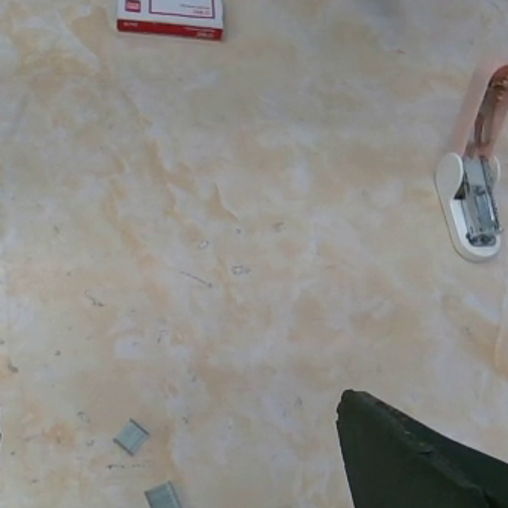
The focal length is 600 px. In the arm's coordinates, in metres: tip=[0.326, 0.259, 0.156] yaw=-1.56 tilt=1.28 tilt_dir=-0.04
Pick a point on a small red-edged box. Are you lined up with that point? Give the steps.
Small red-edged box: pixel (179, 8)
Going straight down, the gripper lands at: (124, 485)
Error right in the image ≈ 0.021 m
Error up in the image ≈ 0.296 m
Image right, in the arm's axes = (cos(yaw), sin(yaw)) = (cos(-1.56), sin(-1.56)) = (0.011, -1.000)
Image up, in the arm's axes = (-sin(yaw), cos(yaw)) = (1.000, 0.011)
Move = error right × image right + error up × image up = 0.021 × (0.011, -1.000) + 0.296 × (1.000, 0.011) = (0.296, -0.018) m
New position = tip + move = (0.326, 0.259) + (0.296, -0.018) = (0.622, 0.241) m
Distance to move = √(0.296² + (-0.018)²) = 0.297 m
Lined up (within 0.02 m)? 0.297 ≥ 0.02, so no
